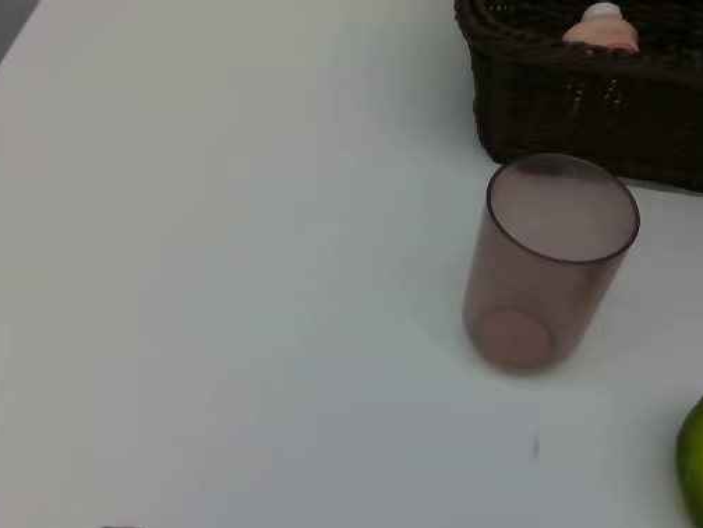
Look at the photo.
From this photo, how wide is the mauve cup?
approx. 6.1 cm

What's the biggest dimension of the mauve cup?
approx. 10.5 cm

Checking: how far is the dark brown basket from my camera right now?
approx. 47.4 cm

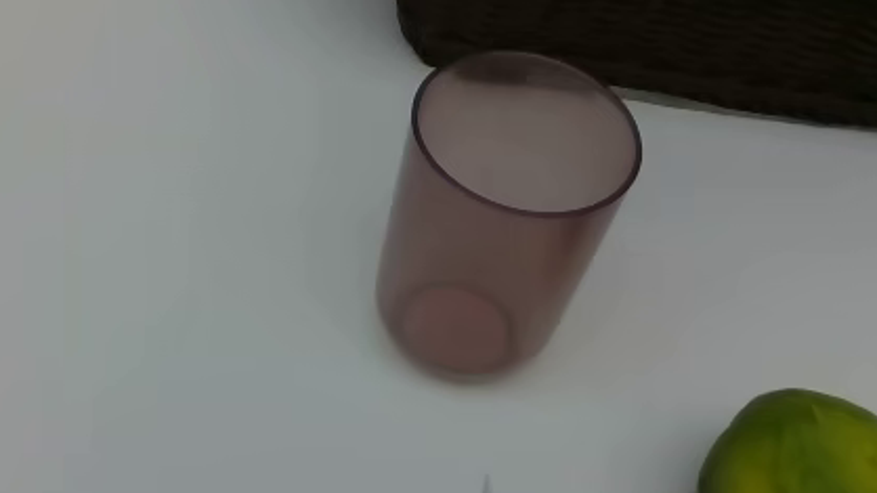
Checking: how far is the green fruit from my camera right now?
approx. 36.3 cm

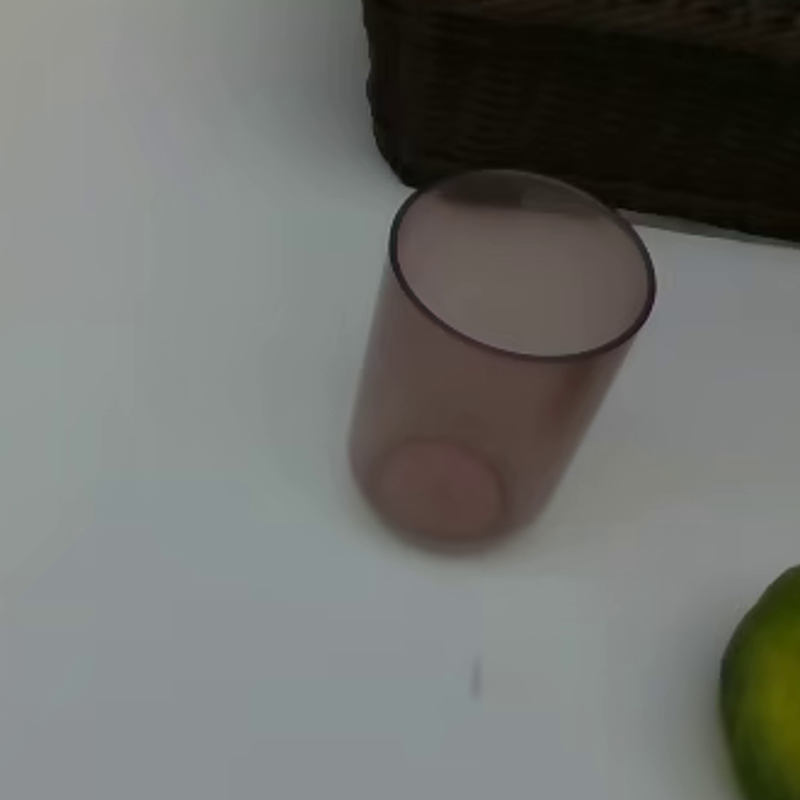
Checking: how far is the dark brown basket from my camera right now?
approx. 45.9 cm

